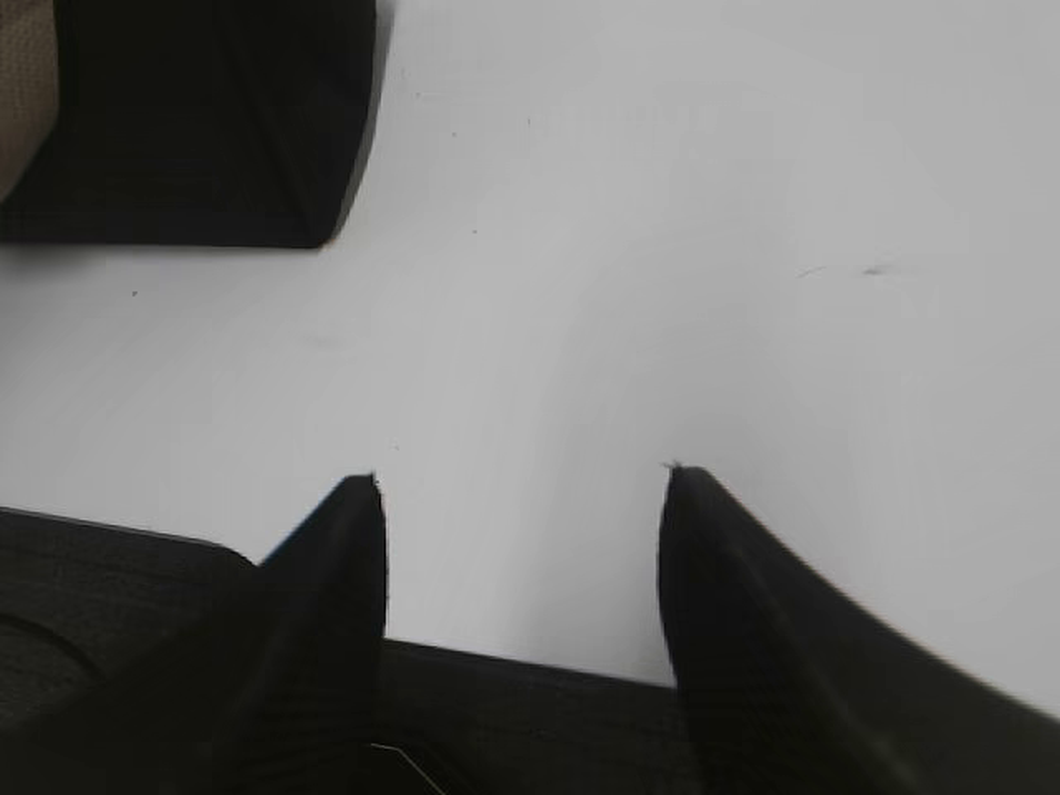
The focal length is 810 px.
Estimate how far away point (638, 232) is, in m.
0.36
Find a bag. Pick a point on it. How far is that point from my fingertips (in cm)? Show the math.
Where the fingertips would meet: pixel (525, 537), depth ≈ 12.1 cm
Bag: pixel (199, 116), depth ≈ 30.0 cm
Ahead = object depth - fingertip depth = 30.0 - 12.1 = 17.9 cm
Right of the fingertips ≈ -12.1 cm
Down from the fingertips ≈ -11.7 cm
Distance = √(ahead² + right² + down²) = √(17.9² + (-12.1)² + (-11.7)²) = 24.6 cm
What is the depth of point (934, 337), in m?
0.34
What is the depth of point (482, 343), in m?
0.34
